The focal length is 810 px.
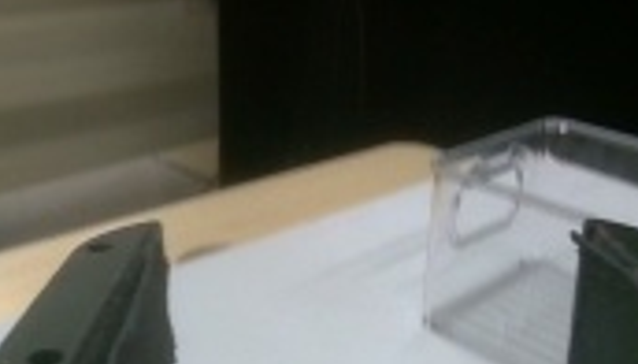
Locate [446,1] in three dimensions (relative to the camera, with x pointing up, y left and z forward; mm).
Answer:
(269, -191, 1234)

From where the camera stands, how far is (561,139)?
36.6cm

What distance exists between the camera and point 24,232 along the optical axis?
1572 millimetres

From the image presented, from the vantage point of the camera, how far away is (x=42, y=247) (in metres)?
0.430

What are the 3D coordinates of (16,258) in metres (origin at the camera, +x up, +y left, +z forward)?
(-0.040, 0.159, 0.416)

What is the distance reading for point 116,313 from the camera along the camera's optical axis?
80mm

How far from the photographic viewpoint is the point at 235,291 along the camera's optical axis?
356mm

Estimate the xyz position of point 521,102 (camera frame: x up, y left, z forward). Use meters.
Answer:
(0.112, -0.286, 1.163)

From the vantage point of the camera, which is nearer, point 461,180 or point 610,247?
point 610,247

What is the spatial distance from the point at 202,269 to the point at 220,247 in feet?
0.216

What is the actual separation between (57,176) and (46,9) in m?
0.329

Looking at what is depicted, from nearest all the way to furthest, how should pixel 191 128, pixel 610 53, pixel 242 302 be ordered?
pixel 242 302 → pixel 610 53 → pixel 191 128

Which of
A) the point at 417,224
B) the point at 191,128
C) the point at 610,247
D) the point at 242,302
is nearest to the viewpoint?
the point at 610,247

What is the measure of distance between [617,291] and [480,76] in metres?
1.151

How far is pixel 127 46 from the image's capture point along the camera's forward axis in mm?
1594

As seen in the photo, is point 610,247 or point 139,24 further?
point 139,24

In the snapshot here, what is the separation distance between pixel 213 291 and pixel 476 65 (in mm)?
931

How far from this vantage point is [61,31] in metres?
1.471

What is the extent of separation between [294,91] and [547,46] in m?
0.464

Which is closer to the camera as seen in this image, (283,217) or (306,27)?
(283,217)

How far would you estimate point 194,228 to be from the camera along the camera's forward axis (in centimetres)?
46.1

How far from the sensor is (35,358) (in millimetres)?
69
